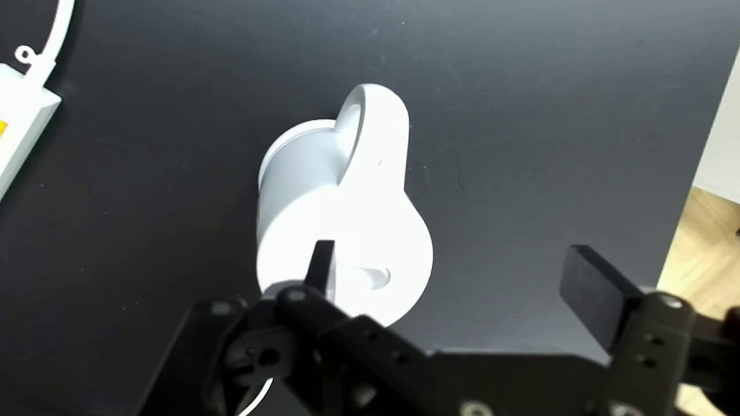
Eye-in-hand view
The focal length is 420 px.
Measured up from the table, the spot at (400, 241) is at 18 centimeters.
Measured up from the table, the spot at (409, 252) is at 18 centimeters.
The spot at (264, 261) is 17 centimeters above the table.
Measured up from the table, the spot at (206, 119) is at 0 centimeters.
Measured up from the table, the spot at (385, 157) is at 17 centimeters.
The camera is 42 centimeters above the table.
